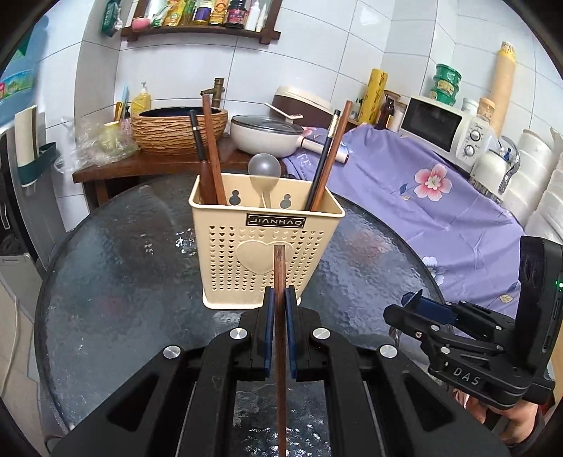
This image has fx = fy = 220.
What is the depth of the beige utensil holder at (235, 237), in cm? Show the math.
Real size ≈ 13.1 cm
Edge pixels: (197, 245), (334, 231)
Apparent size = √((334 - 197)² + (245 - 231)²) = 138 px
Depth = focal length × real size / apparent size = 220 × 13.1 / 138 = 20.9 cm
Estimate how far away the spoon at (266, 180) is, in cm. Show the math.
Real size ≈ 3.0 cm
Edge pixels: (251, 180), (278, 180)
Apparent size = 278 - 251 = 27 px
Depth = focal length × real size / apparent size = 220 × 3.0 / 27 = 24.4 cm
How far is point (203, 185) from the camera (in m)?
0.20
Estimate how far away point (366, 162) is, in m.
0.84
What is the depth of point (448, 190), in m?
0.60
